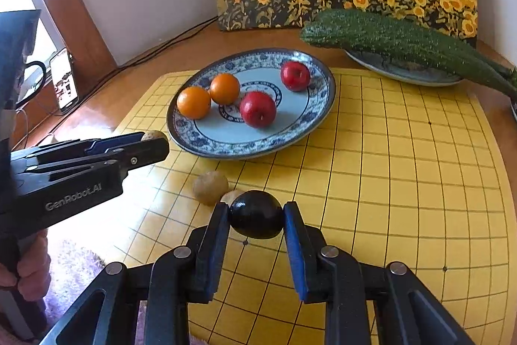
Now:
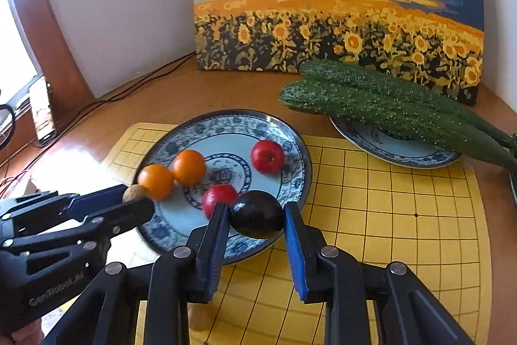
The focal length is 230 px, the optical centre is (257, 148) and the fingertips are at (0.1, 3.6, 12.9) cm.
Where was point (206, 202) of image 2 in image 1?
[243, 110]
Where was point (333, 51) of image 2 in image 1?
[343, 7]
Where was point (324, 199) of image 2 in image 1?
[348, 109]
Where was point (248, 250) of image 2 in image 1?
[286, 142]
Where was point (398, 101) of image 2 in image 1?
[401, 31]
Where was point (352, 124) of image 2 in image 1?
[364, 56]
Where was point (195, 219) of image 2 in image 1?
[232, 130]
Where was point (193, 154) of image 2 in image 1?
[229, 77]
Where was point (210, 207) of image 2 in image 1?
[248, 114]
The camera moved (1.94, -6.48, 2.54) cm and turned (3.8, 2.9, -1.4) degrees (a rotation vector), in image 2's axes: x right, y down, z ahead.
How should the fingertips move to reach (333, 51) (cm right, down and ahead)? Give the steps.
Same point in image 1: (343, 7)
Lens distortion: too large to triangulate
Depth ≈ 29.9 cm
Right of the camera ≈ 10.9 cm
Down from the camera ≈ -14.0 cm
From the fingertips = (right, down, depth) − fingertips = (10.9, -14.0, 29.9) − (0.1, 3.6, 12.9) = (10.8, -17.6, 17.0) cm
Between the fingers? no
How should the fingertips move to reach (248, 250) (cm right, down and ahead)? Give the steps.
Same point in image 1: (286, 142)
Lens distortion: too large to triangulate
Depth ≈ 14.9 cm
Right of the camera ≈ -0.6 cm
Down from the camera ≈ 7.1 cm
From the fingertips = (right, down, depth) − fingertips = (-0.6, 7.1, 14.9) − (0.1, 3.6, 12.9) = (-0.7, 3.5, 2.0) cm
Between the fingers? no
